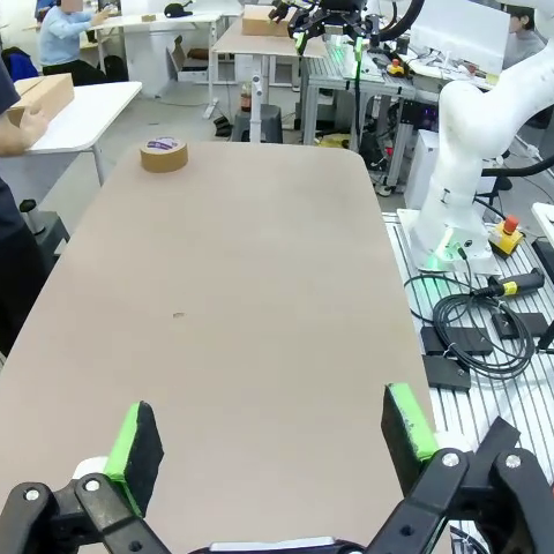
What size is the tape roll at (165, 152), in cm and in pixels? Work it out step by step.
Physical size ≈ 10.5 cm
Edge pixels: (141, 155), (187, 155)
Size in pixels = 187 - 141 = 46 px
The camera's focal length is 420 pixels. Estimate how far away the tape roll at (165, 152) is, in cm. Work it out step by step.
Depth = focal length · physical size / size in pixels = 420 · 10.5 / 46 = 95.9 cm
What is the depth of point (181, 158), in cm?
91.1
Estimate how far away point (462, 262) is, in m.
0.89
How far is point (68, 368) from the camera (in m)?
0.53
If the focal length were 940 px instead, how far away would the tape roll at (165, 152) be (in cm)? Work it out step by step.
Depth = focal length · physical size / size in pixels = 940 · 10.5 / 46 = 214.6 cm
